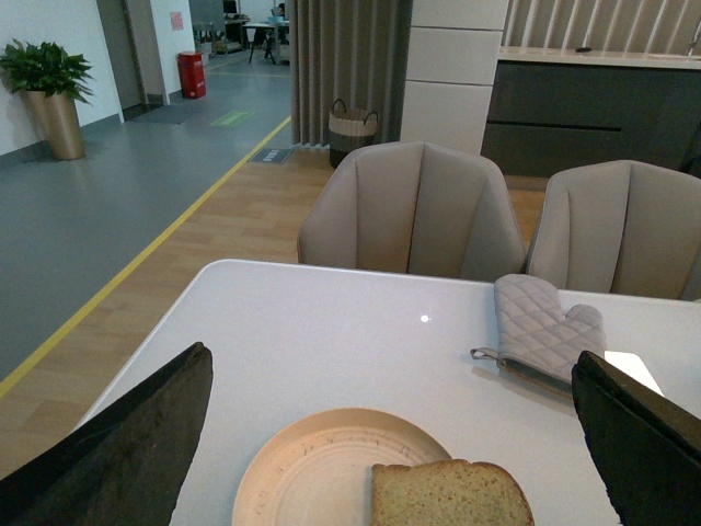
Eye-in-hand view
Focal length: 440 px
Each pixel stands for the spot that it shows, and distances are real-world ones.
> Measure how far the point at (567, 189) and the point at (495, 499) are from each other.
~710mm
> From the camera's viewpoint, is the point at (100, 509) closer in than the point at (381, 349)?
Yes
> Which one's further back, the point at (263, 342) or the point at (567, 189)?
The point at (567, 189)
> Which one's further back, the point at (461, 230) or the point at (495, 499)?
The point at (461, 230)
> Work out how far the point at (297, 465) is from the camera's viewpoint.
~464mm
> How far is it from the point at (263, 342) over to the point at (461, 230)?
~522mm
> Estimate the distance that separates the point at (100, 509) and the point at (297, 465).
~437mm
